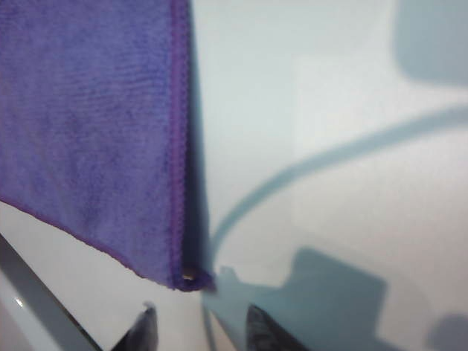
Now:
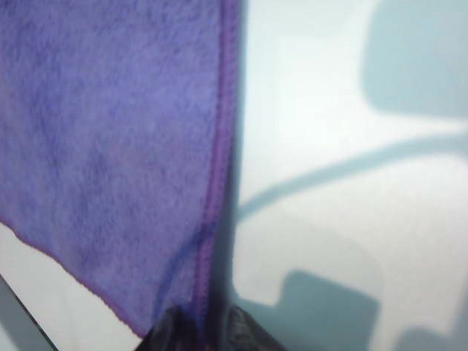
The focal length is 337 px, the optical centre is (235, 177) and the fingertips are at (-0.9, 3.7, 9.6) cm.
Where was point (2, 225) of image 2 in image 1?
[20, 211]
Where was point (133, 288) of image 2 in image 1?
[128, 234]
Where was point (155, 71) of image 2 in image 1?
[116, 21]
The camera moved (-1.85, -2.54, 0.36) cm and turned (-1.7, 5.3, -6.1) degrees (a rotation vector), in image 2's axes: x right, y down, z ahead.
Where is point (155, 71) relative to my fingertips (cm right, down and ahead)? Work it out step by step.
In image 1: (116, 21)
Lens distortion: small
Without the rotation = (116, 21) rotated by (1.7, -5.3, 6.1) degrees = (97, -11)
Shift in y = -11 - 71 = -82 px
Pixels from centre = -11 - 177 = -188 px
Depth = (focal length * move down - pixels from centre * move ahead) / shift = (337 * (-2.54) - (-188) * 0.36) / (-82) = (-855.98 - (-67.68)) / (-82) = -788.3 / (-82) = 9.6 cm
Right of the camera = (x - centre x) * depth / focal length = (155 - 235) * 9.6 / 337 = -2.3 cm
Down from the camera = (y - centre y) * depth / focal length = (71 - 177) * 9.6 / 337 = -3.0 cm
Offset = (right, down, depth) - fingertips = (-2.3, -3.0, 9.6) - (-0.9, 3.7, 9.6) = (-1.4, -6.7, 0.0) cm
Between the fingers? no
